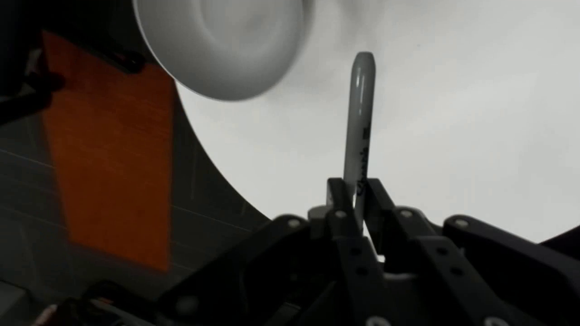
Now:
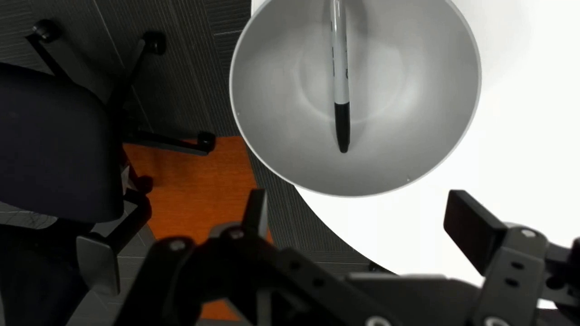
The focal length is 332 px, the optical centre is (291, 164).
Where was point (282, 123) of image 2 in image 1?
[178, 31]
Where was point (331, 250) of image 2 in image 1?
[220, 207]
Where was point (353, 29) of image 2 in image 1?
out of view
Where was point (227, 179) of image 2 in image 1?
[144, 108]
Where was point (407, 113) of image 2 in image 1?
[272, 60]
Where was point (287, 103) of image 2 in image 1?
[187, 17]
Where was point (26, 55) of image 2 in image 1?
out of view
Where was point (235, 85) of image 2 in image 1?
out of view
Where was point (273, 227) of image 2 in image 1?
[174, 169]
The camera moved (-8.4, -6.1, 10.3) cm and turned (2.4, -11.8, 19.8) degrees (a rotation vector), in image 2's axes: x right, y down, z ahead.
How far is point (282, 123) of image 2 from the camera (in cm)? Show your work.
In image 1: (178, 31)
Lens distortion: small
With the camera's turn undone = (178, 31) rotated by (-2.4, 11.8, -19.8) degrees = (217, 85)
Shift in x = 217 − 282 = -65 px
Pixels from centre = 217 − 291 = -74 px
Depth = (focal length × move right − pixels from centre × move ahead) ÷ shift = (332 × (-8.4) − (-74) × 10.3) ÷ (-65) = (-2788.8 − (-762.2)) ÷ (-65) = -2026.6 ÷ (-65) = 31.2 cm
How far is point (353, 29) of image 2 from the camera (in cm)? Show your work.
In image 1: out of view, so can't triangulate
Depth by eye ≈ 27.7 cm
